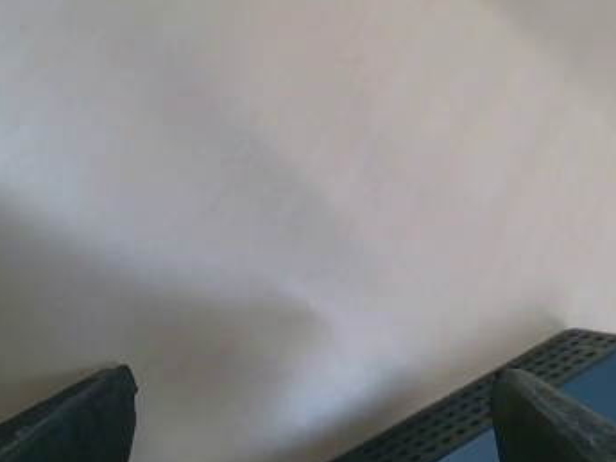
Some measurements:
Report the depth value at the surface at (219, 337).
about 165 millimeters
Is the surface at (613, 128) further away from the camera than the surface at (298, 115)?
yes
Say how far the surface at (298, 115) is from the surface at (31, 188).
about 64 millimeters
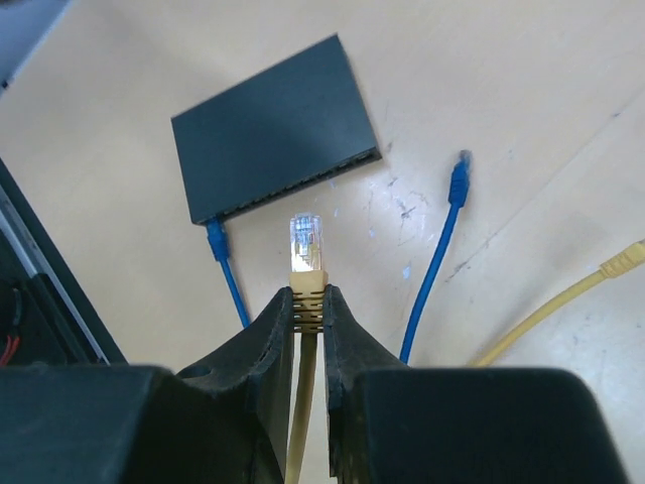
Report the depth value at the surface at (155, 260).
about 357 millimeters
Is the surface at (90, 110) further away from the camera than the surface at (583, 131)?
yes
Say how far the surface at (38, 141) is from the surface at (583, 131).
about 514 millimeters
